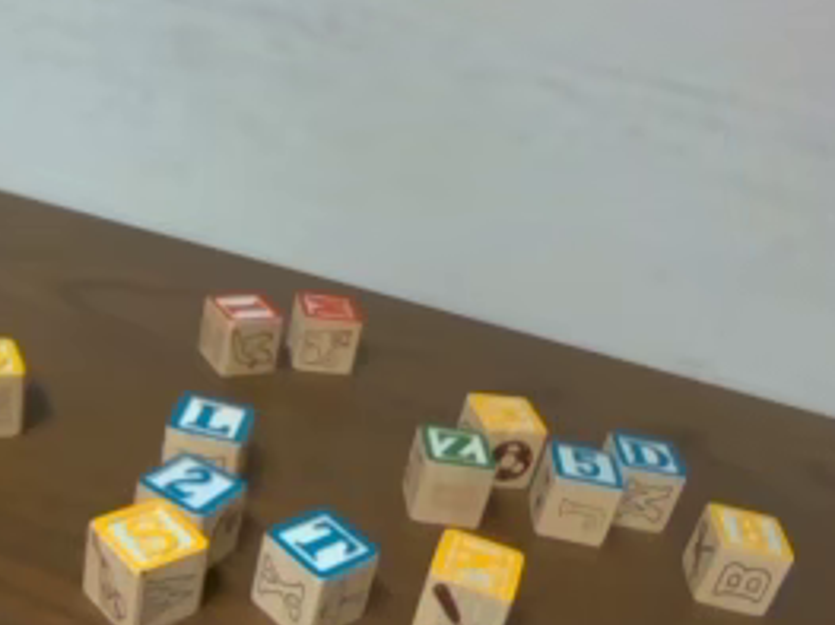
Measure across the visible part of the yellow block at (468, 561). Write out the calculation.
Actual span: about 2.8 cm
Endpoints: (440, 552), (518, 578)
Span in pixels = sqrt((518 - 440)^2 + (578 - 552)^2) = 82 px
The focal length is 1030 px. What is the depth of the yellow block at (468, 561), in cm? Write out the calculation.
Depth = focal length * actual span / span in pixels = 1030 * 2.8 / 82 = 35.2 cm
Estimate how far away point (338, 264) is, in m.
0.63
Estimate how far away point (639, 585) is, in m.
0.43
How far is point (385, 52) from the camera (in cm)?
56.5
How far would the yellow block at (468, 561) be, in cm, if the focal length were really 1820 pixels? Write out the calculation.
Depth = focal length * actual span / span in pixels = 1820 * 2.8 / 82 = 62.1 cm
